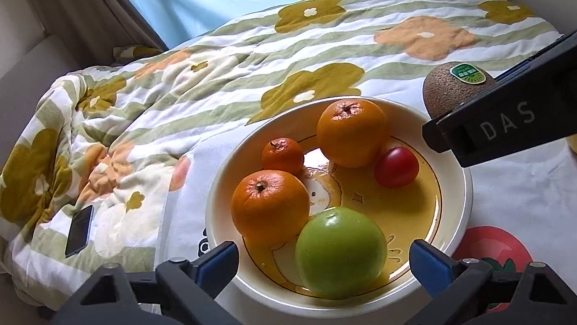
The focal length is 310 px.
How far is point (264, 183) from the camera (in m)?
0.208
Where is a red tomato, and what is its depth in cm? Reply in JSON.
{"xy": [397, 167], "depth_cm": 22.4}
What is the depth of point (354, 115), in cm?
23.1
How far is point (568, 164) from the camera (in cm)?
21.8
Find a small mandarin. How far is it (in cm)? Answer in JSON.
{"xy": [282, 156], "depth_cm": 24.8}
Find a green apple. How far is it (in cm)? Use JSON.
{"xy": [341, 252], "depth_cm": 16.0}
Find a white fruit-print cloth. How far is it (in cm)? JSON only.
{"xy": [555, 211], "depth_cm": 19.5}
